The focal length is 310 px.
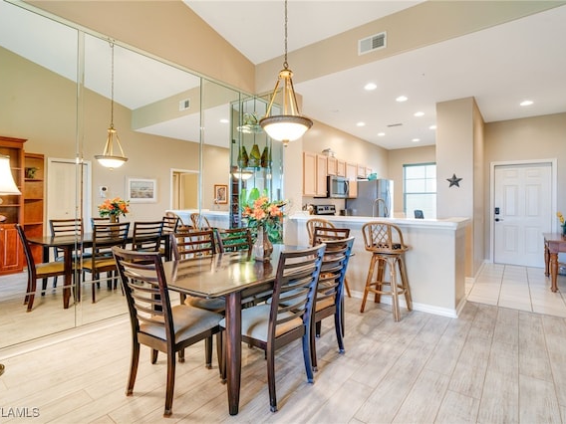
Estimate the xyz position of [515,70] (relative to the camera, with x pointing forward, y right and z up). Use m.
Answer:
(3.74, 2.87, 1.75)

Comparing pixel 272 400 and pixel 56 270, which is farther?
pixel 56 270

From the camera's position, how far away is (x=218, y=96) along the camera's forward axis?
433cm

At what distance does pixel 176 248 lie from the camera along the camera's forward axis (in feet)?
8.76

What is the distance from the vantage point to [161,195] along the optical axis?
3.81m

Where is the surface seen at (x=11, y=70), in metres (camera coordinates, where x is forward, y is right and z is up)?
(2.60, -2.25, 1.18)

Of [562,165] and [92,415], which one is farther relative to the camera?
[562,165]

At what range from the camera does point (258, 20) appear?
389 centimetres

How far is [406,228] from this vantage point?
3.61m

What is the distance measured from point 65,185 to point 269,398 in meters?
2.60

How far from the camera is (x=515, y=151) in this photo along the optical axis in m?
5.99

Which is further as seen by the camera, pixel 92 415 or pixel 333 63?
pixel 333 63

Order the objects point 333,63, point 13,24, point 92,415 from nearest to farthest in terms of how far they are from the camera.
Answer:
point 92,415 < point 13,24 < point 333,63

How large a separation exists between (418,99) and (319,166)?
6.39 feet

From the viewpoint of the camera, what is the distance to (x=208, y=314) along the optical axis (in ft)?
7.02

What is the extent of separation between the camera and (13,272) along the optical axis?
8.91 feet

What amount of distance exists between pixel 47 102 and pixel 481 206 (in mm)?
6692

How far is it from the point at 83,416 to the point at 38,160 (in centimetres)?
218

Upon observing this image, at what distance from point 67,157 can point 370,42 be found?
3473 mm

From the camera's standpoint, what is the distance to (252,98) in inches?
190

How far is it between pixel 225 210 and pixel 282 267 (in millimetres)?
2874

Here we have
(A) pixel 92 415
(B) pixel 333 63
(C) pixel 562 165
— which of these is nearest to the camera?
(A) pixel 92 415

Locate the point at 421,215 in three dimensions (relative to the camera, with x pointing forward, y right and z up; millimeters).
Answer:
(5923, 2681, -67)
